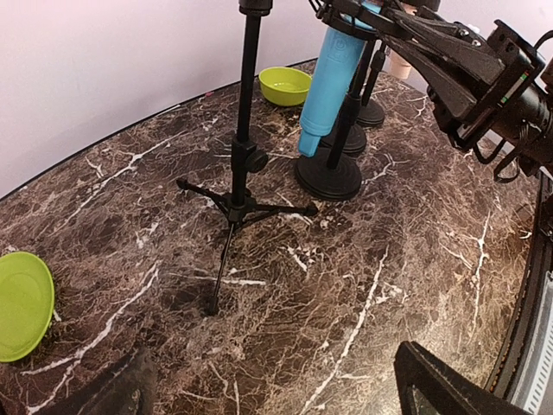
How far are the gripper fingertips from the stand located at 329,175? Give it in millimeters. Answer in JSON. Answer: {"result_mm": 380}
